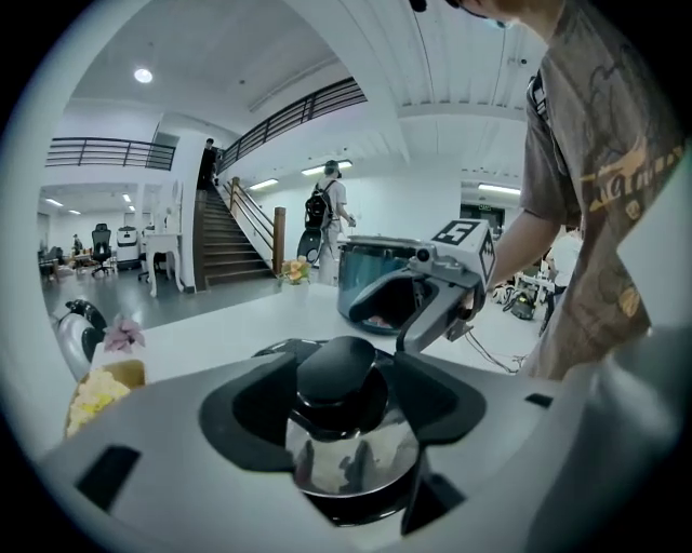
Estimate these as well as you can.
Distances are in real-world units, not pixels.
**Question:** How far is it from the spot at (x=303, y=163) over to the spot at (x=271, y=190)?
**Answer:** Approximately 1.61m.

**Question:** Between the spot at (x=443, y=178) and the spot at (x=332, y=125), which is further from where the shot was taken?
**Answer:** The spot at (x=443, y=178).

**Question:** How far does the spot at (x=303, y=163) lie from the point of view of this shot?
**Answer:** Approximately 3.37m.

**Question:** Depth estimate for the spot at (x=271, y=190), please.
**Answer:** Approximately 4.39m.

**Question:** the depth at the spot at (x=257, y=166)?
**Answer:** Approximately 3.43m.

